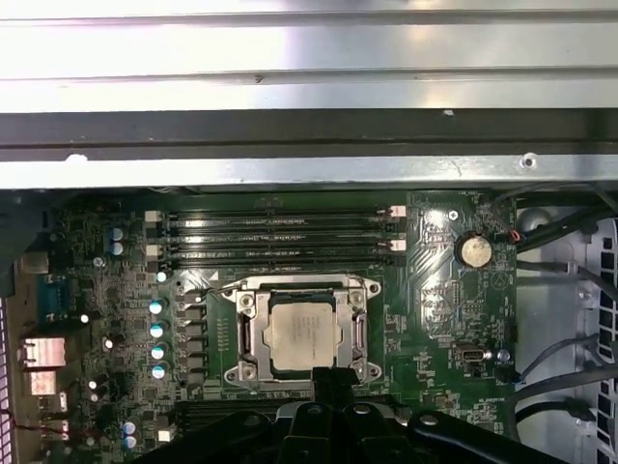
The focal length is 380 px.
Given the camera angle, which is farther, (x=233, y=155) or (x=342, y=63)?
(x=342, y=63)

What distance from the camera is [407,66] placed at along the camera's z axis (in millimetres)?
272

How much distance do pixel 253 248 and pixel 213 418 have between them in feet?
0.374

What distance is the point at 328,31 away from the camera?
270 mm

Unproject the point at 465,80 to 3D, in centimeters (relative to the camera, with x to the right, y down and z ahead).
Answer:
(11.5, -11.3, 27.4)

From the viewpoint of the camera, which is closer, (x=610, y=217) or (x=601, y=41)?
(x=610, y=217)

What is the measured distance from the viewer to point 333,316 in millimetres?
246

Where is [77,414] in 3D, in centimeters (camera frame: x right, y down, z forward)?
(-14.7, 11.3, 24.3)

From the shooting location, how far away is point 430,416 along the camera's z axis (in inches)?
4.34

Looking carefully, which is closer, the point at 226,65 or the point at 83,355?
the point at 83,355

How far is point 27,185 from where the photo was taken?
0.316ft

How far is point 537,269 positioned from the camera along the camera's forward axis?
10.71 inches

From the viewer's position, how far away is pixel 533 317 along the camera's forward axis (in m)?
0.272

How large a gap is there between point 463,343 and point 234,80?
242 millimetres

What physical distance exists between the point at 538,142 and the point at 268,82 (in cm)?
21.3

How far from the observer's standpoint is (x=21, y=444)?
21.9cm

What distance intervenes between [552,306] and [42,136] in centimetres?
31.0

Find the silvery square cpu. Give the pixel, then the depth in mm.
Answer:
(301, 334), 245 mm
